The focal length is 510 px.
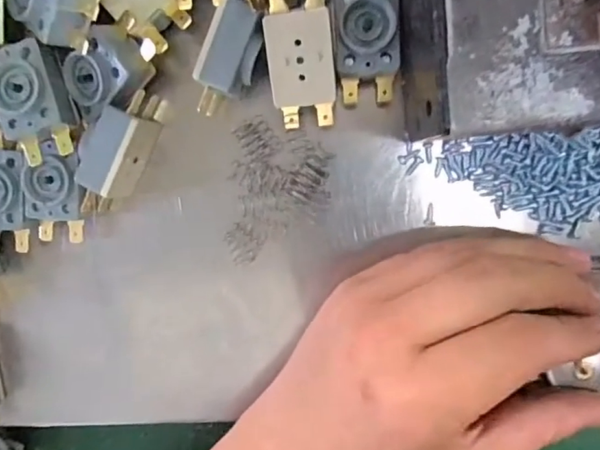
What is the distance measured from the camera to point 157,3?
0.691 ft

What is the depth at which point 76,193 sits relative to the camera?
223 mm

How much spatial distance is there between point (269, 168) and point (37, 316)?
0.143m

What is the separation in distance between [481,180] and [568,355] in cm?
8.3

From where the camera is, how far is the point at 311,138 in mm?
229

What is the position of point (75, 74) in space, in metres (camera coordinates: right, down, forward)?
(-0.095, -0.064, 0.211)

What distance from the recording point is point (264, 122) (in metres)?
0.229

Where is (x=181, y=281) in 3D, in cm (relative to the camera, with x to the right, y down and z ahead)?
(-5.7, 2.7, 24.3)

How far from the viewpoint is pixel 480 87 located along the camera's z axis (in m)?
0.146

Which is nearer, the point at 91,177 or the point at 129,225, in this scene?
the point at 91,177

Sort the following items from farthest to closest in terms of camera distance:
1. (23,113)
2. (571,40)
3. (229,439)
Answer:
(229,439) → (23,113) → (571,40)

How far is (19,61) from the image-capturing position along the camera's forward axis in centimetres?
20.0

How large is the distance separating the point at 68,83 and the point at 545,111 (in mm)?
184

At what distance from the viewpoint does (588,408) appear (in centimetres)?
18.7

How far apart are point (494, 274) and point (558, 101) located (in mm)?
57

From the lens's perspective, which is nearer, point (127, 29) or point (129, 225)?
point (127, 29)

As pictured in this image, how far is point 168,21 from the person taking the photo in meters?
0.216

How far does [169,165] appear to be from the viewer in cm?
23.9

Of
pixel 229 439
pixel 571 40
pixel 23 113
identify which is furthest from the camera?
pixel 229 439

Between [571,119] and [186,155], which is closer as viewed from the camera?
[571,119]

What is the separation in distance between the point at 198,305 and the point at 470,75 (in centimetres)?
16.1

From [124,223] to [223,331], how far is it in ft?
0.233

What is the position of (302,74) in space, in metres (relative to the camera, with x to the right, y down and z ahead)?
(0.001, -0.061, 0.206)
